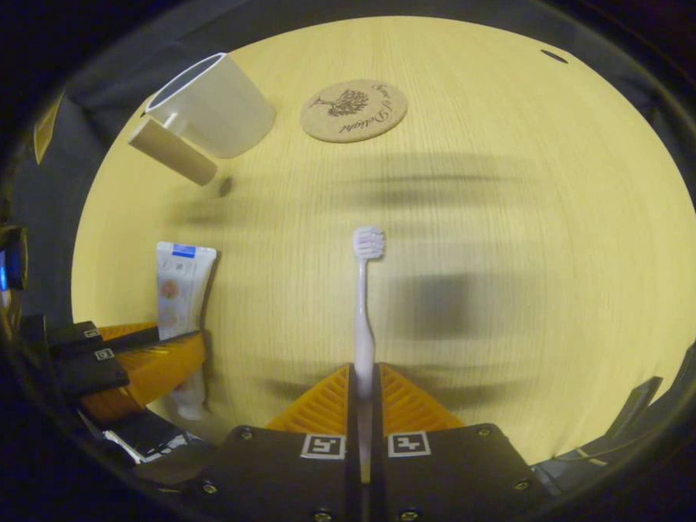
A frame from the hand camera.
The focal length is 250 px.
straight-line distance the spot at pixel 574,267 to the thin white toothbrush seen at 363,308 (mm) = 145
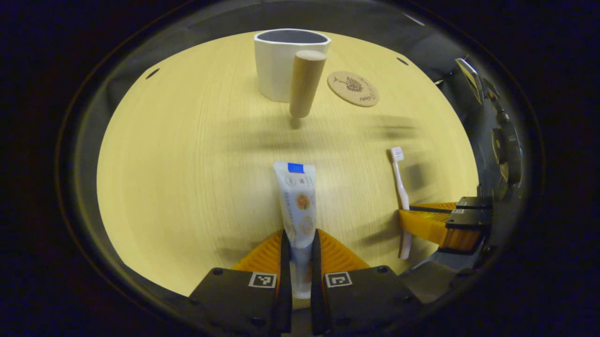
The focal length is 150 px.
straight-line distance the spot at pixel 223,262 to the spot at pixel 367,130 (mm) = 263
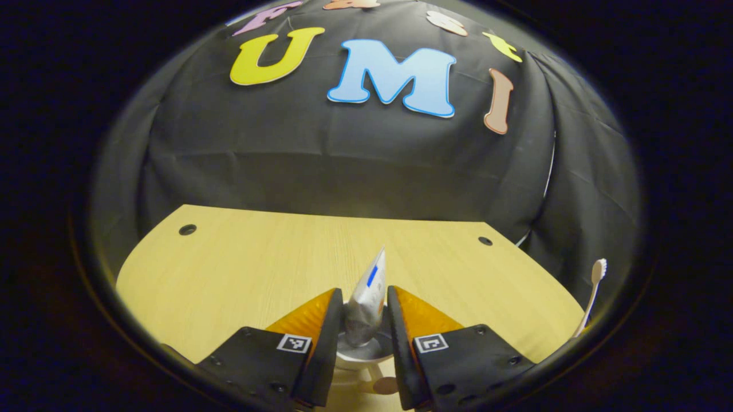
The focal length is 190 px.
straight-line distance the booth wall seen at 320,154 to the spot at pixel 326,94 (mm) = 209
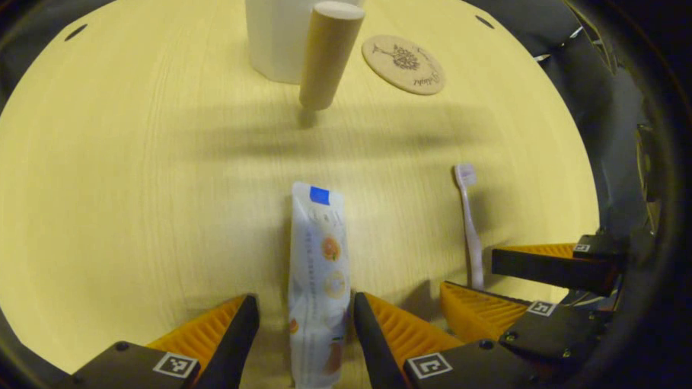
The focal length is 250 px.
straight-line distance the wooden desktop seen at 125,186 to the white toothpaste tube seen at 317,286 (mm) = 149
